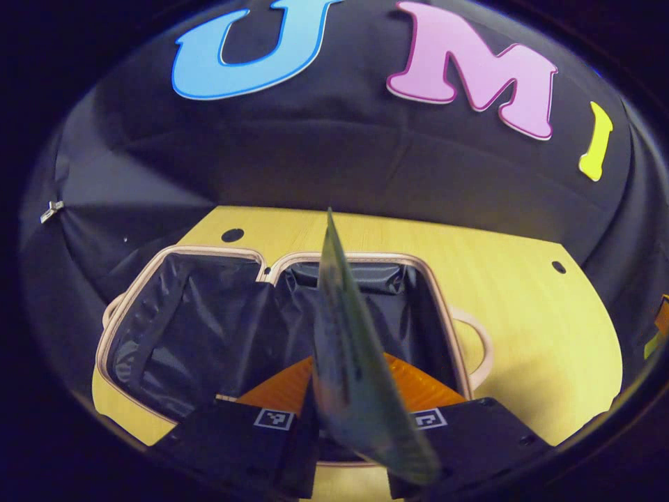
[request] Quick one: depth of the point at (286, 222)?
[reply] 53.7 centimeters.
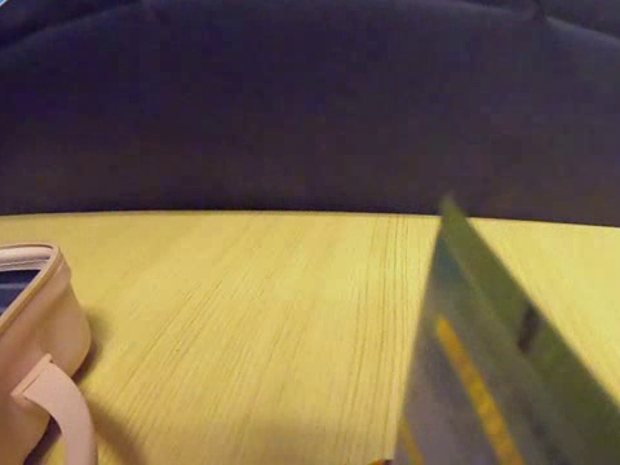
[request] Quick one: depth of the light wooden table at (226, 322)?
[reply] 27.7 centimeters.
